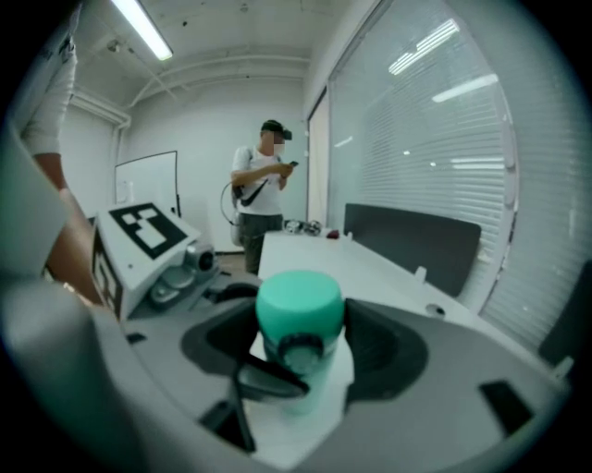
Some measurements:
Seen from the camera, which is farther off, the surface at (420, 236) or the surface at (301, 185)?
That would be the surface at (301, 185).
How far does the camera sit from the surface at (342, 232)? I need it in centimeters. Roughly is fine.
Looks like 110 cm.
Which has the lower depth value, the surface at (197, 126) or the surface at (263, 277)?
I'd say the surface at (263, 277).
